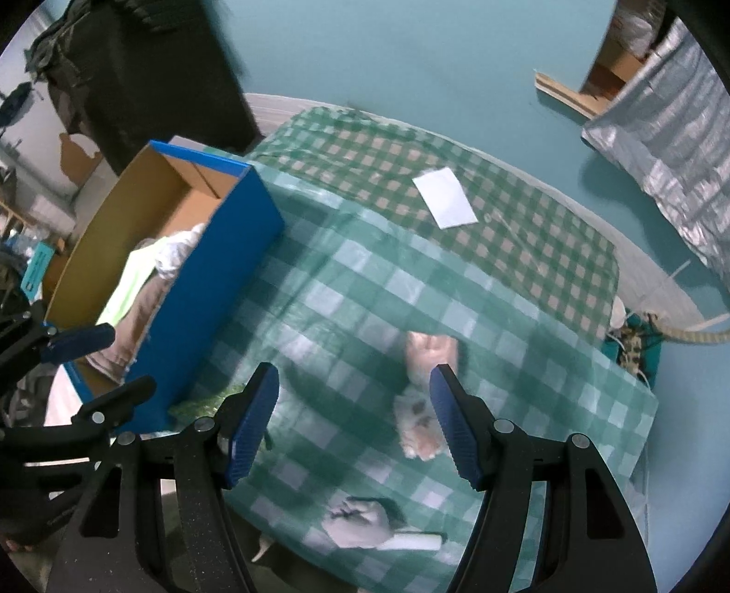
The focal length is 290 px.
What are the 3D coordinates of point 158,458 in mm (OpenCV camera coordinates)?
(-61, 49, 58)

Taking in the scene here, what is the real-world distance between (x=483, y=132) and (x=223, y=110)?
929mm

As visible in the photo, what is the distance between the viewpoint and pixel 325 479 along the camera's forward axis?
24.6cm

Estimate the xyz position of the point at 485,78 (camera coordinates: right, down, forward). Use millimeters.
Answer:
(288, -506, 475)

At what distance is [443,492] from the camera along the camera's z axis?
0.777 feet

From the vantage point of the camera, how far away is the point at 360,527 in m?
0.193

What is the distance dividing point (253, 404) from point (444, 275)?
0.849 feet

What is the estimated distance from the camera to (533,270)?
65.2 centimetres

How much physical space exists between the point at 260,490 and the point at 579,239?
0.919 meters

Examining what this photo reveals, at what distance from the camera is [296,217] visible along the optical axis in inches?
13.23

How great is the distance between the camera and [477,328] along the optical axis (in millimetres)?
287

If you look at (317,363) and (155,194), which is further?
(155,194)

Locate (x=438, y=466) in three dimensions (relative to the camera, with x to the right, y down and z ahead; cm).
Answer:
(7.6, 17.2, 24.6)

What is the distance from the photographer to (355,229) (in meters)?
0.326

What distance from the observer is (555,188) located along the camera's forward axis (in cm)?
64.6

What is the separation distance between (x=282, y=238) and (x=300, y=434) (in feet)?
0.734

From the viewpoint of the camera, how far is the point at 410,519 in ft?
0.749

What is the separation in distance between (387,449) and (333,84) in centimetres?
93.3

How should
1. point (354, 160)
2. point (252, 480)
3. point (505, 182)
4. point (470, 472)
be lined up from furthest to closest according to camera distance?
point (354, 160) > point (505, 182) > point (252, 480) > point (470, 472)

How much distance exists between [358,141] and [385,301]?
2.276 ft

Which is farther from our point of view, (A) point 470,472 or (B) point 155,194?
(B) point 155,194

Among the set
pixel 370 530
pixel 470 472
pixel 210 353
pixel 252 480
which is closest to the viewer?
pixel 470 472

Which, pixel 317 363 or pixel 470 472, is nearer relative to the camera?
pixel 470 472
